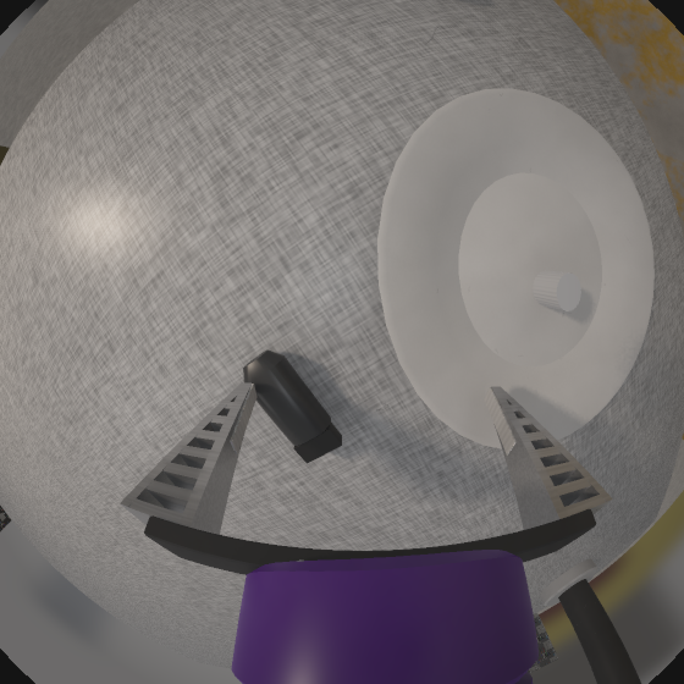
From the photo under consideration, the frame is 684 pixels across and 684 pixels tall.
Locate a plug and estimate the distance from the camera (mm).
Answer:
(292, 406), 111 mm

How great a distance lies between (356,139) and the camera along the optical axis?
0.099 m

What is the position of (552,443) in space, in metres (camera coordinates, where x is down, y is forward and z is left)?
(0.034, 0.073, -0.070)

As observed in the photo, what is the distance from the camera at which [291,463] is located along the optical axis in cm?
13.7

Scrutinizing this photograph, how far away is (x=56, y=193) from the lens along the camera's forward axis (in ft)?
0.316

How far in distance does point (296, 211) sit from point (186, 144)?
67 mm

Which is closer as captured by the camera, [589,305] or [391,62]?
[391,62]

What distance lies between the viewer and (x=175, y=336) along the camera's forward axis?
12.0cm

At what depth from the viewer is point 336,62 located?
0.287 feet

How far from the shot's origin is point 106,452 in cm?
14.0

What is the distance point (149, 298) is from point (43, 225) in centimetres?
11.7

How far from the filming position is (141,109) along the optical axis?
0.291 ft

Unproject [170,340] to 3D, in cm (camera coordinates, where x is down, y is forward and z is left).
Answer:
(-0.1, 12.0, 8.3)

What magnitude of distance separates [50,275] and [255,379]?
6.33 inches

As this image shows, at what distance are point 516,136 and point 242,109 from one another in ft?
0.402

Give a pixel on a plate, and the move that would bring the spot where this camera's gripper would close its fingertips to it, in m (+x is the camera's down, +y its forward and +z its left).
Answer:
(486, 251), offset (-0.059, 0.001, -0.049)

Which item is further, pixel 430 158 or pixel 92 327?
pixel 92 327

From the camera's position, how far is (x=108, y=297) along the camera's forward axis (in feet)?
0.376
